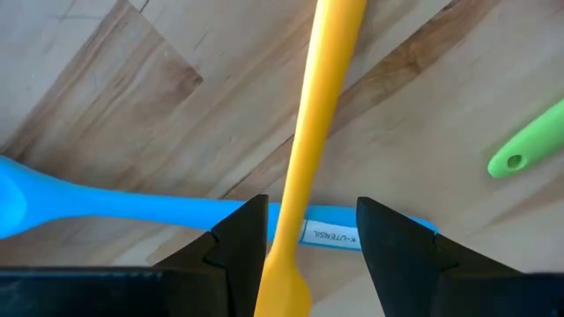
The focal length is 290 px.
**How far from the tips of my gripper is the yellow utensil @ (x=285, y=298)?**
50 mm

